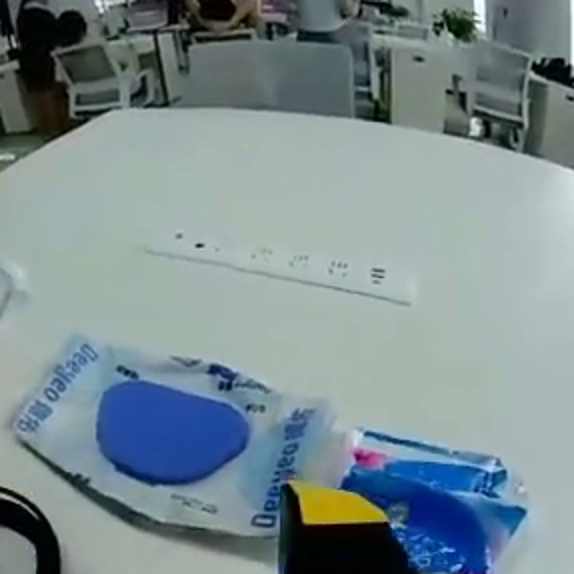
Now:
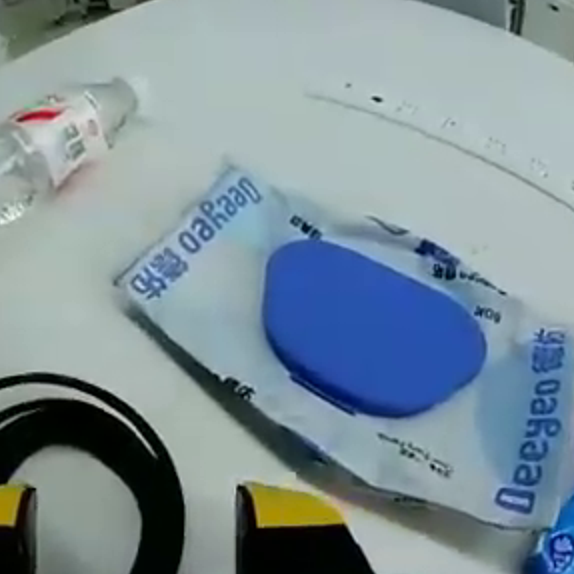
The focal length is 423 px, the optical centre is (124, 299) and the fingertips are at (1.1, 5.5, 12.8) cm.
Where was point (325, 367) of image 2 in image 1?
[136, 460]
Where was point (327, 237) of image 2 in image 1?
[142, 376]
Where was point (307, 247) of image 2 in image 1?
[127, 386]
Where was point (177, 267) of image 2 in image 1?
[45, 411]
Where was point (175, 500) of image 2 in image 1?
[54, 546]
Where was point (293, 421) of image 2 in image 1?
[116, 494]
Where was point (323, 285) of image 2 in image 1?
[138, 410]
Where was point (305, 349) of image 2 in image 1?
[123, 451]
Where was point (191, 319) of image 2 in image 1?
[55, 442]
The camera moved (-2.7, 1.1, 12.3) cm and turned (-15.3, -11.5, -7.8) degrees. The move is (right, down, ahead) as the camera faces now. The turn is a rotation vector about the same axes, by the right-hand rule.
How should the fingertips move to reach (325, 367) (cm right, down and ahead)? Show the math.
Match in image 1: (136, 460)
Lens distortion: too large to triangulate
Estimated depth ≈ 14.6 cm
Right of the camera ≈ 7.6 cm
Down from the camera ≈ 2.6 cm
Offset = (right, down, depth) - fingertips = (7.6, 2.6, 14.6) - (1.1, 5.5, 12.8) = (6.5, -2.9, 1.8) cm
Would the fingertips close on that exact spot? no
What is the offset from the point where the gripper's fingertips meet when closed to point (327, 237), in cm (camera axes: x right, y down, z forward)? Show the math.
Match in image 1: (142, 376)
Lens distortion: too large to triangulate
Estimated depth ≈ 19.5 cm
Right of the camera ≈ 10.2 cm
Down from the camera ≈ -3.2 cm
Offset = (right, down, depth) - fingertips = (10.2, -3.2, 19.5) - (1.1, 5.5, 12.8) = (9.1, -8.7, 6.7) cm
Would the fingertips close on that exact spot? no
